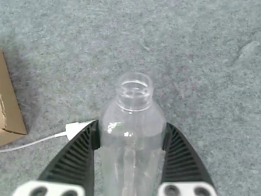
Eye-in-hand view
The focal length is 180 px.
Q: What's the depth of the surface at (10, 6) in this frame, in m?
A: 0.338 m
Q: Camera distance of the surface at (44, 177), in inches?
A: 3.2 in
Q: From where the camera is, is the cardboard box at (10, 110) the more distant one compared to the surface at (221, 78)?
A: No
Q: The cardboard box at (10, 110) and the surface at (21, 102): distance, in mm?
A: 40 mm
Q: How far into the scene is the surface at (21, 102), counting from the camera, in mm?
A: 283 mm
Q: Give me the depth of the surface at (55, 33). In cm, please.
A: 32.0 cm
